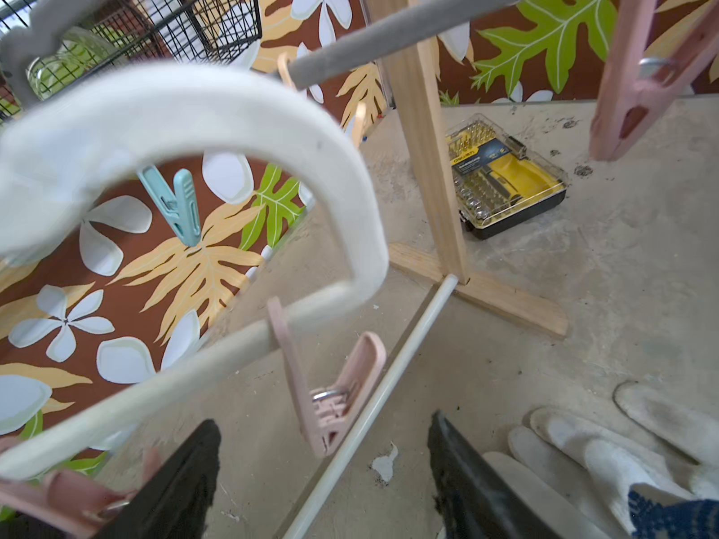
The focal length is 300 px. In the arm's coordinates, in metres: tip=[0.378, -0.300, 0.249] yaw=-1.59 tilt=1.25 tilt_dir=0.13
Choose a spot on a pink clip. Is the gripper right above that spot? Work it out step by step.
Pink clip: at (328, 408)
Spot straight below the gripper: (439, 516)
Offset right in the image: about -0.003 m
Offset up in the image: about 0.011 m
Image right, in the arm's axes = (cos(yaw), sin(yaw)) = (cos(-1.59), sin(-1.59)) = (-0.019, -1.000)
Image up, in the arm's axes = (-sin(yaw), cos(yaw)) = (1.000, -0.019)
Move = offset right * image right + offset up * image up = -0.003 * (-0.019, -1.000) + 0.011 * (1.000, -0.019) = (0.011, 0.003) m
Target = tip + move = (0.378, -0.300) + (0.011, 0.003) = (0.389, -0.297) m
Length of the move = sqrt(0.011^2 + 0.003^2) = 0.011 m
Lined up (within 0.02 m)? 0.011 < 0.02, so yes
